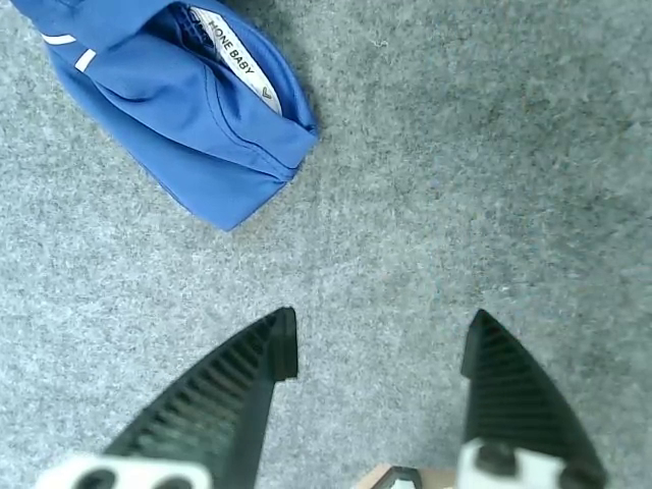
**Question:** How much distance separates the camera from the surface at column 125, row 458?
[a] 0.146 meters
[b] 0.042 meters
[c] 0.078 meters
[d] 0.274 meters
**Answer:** [c]

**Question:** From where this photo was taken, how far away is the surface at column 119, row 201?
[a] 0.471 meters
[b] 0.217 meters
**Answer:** [b]

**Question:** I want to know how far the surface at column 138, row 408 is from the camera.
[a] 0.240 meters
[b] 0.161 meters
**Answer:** [a]

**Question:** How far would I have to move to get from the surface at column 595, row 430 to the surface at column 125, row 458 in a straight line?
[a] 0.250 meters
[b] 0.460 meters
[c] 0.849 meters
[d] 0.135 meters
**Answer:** [a]

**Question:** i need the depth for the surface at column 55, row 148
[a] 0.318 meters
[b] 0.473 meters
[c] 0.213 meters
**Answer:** [c]

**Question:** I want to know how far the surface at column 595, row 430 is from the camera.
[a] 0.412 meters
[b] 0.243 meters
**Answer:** [b]

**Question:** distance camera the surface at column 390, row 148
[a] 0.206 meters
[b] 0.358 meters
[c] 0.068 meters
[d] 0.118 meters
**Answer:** [a]

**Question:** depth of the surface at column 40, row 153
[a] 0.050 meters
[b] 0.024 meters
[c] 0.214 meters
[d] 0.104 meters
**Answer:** [c]

